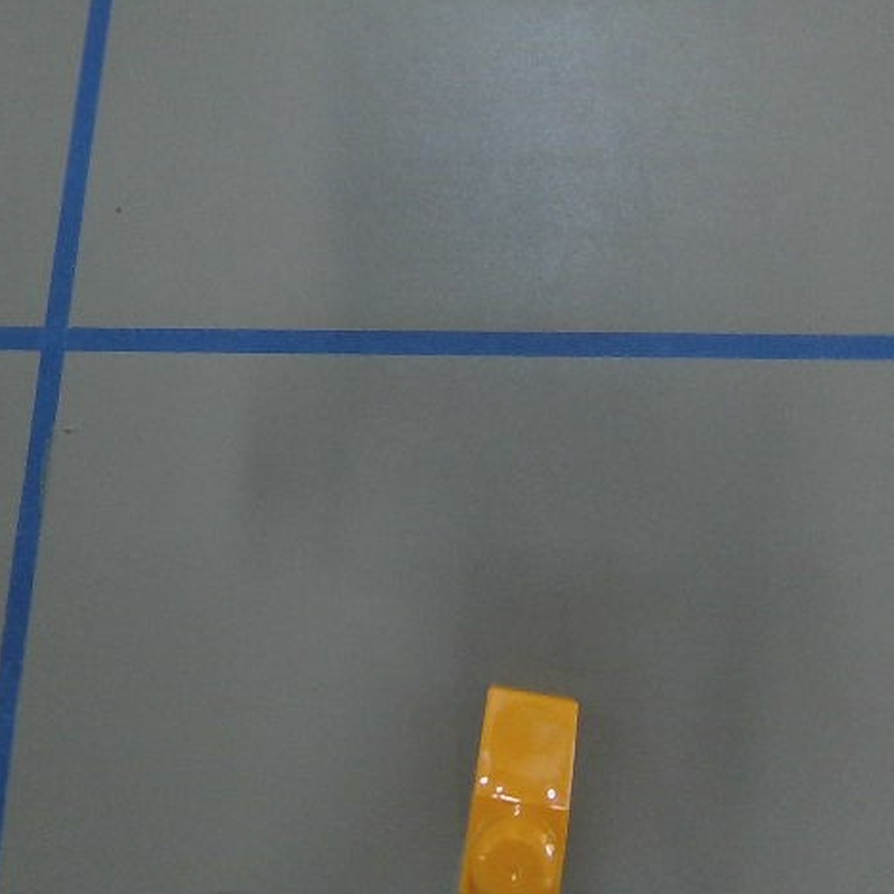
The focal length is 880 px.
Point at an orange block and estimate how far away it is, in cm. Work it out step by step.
Pixel: (524, 768)
Edge pixels: (474, 789), (569, 802)
Size in the image = sqrt((569 - 474)**2 + (802 - 789)**2) = 96 px
Actual size ~ 3.0 cm
Distance = focal length * actual size / size in the image = 880 * 3.0 / 96 = 27.5 cm
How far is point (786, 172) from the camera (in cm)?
35.4
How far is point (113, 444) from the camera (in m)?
0.348
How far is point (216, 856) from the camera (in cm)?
31.5
